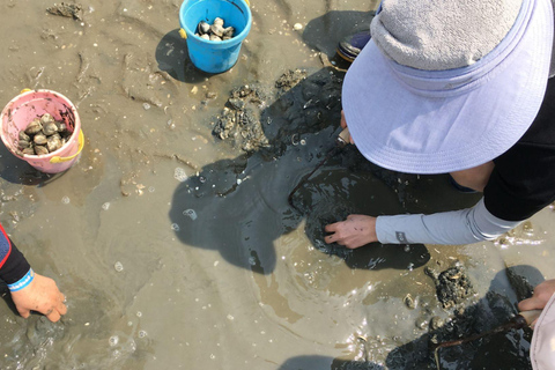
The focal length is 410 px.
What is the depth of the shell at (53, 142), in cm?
231.2
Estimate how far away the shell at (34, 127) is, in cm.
233.4
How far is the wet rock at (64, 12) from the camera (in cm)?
285.0
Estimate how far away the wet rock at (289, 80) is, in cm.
269.9
